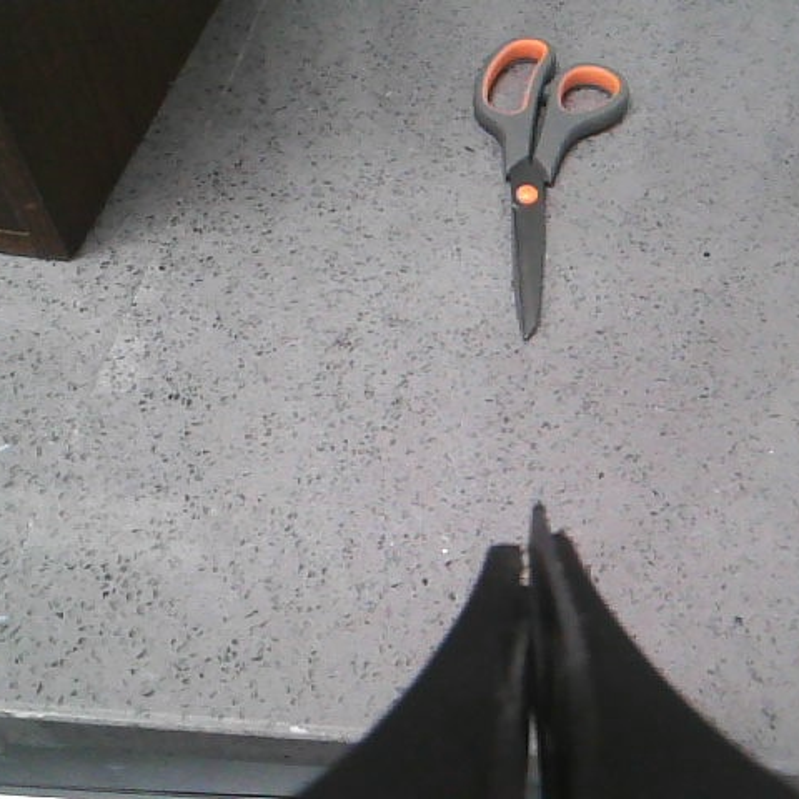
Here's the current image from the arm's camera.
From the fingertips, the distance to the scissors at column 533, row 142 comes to 32.1 cm.
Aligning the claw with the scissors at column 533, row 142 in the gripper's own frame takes 0.2 cm to the right and 3.9 cm up.
